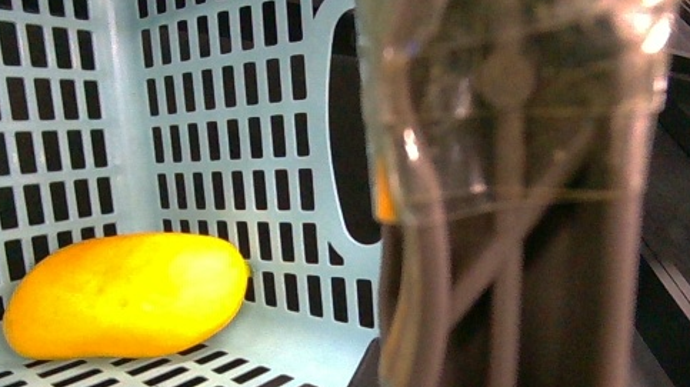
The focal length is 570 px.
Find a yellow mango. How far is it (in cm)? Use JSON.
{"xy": [125, 294], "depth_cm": 27.5}
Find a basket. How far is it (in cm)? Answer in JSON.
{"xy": [109, 62], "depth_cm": 32.3}
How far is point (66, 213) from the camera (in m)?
0.314
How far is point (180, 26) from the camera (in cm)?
30.2
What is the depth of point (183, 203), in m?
0.326
